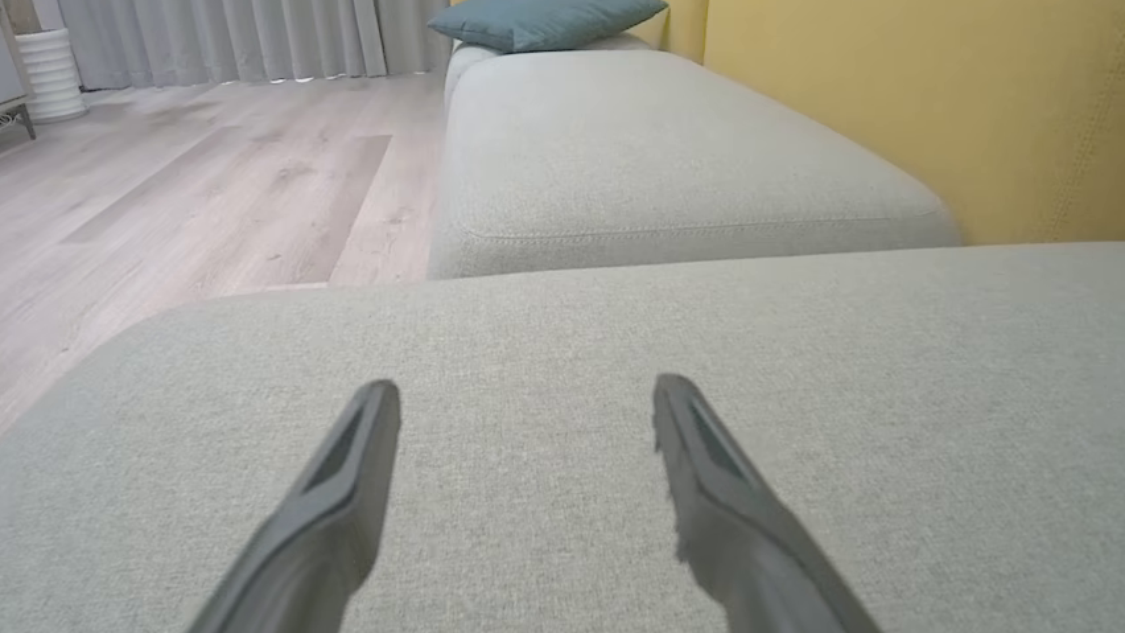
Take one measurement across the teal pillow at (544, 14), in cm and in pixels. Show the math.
Real size: about 64.4 cm
Edges: (429, 22), (665, 7)
Apparent size = sqrt((665 - 429)^2 + (22 - 7)^2) = 236 px
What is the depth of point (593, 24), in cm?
160.4
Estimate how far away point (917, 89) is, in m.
0.768
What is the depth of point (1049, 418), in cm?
28.7
